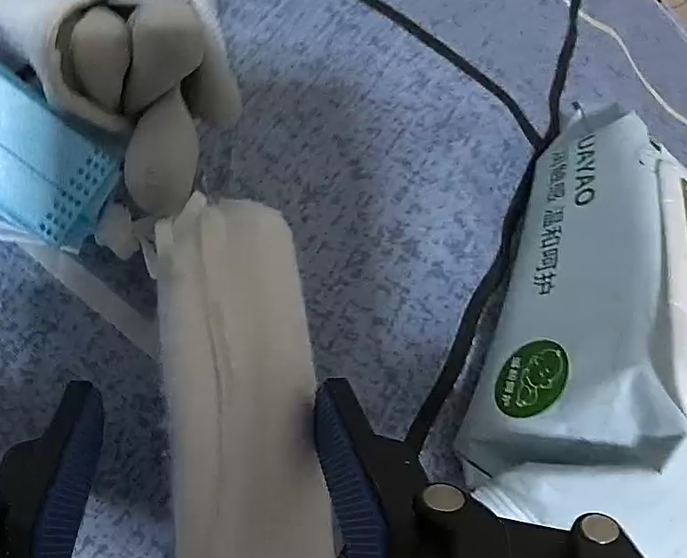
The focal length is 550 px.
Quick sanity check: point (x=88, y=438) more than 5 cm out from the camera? yes
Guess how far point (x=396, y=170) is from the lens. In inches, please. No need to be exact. Around 7 in.
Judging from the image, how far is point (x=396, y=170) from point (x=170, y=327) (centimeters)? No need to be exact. Approximately 10 cm.
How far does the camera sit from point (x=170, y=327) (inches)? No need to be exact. It's roughly 4 in from the lens.
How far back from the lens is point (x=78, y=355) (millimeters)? Depth: 124 mm.
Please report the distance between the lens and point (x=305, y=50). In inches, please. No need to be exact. 7 in from the camera.
